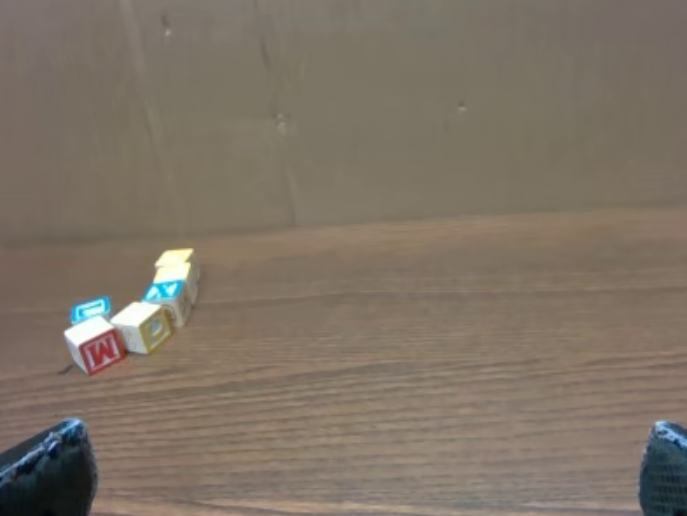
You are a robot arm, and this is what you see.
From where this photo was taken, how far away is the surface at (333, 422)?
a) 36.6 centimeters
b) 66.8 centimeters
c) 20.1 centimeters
a)
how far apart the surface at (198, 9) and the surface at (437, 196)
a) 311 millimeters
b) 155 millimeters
a)
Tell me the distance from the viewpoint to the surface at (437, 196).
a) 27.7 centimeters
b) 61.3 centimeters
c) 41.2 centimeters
b)
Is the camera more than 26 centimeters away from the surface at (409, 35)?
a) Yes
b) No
a)
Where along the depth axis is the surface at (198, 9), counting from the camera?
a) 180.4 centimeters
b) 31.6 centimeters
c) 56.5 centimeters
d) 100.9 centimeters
c)
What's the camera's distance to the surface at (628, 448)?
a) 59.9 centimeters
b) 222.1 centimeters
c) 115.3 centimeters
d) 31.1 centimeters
d)
